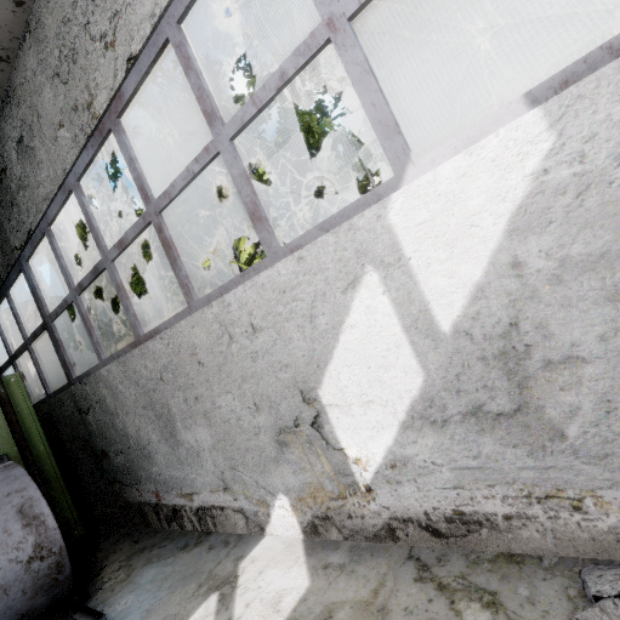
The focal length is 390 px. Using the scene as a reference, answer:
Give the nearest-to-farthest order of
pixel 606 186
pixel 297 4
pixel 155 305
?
pixel 606 186 → pixel 297 4 → pixel 155 305

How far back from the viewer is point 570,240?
7.30 feet

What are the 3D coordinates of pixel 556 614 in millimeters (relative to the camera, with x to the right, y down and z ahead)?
(1360, 1701, 2312)

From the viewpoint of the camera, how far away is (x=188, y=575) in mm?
4199

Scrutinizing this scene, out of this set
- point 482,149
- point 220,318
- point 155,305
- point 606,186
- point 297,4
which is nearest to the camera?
point 606,186

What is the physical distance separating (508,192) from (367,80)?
3.88 ft

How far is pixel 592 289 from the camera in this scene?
87.7 inches

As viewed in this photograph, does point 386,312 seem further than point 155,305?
No

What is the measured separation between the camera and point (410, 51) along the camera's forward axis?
7324 mm

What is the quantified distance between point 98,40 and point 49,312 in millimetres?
4545

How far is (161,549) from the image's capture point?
5.11 metres

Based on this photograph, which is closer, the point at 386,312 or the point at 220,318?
the point at 386,312

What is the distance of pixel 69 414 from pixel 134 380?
2734 mm

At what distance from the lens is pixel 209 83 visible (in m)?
3.44

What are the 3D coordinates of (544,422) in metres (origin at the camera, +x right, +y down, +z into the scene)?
(1.42, 0.69, 2.53)

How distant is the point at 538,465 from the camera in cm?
261

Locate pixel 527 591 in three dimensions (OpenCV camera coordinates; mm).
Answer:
(1312, 1723, 2516)

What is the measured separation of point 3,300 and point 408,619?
899 centimetres

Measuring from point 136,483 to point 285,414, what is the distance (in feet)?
12.3

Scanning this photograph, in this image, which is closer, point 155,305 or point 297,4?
point 297,4

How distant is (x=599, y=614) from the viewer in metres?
2.13

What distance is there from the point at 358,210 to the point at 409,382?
1325 mm

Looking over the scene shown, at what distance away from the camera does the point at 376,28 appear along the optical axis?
620 centimetres
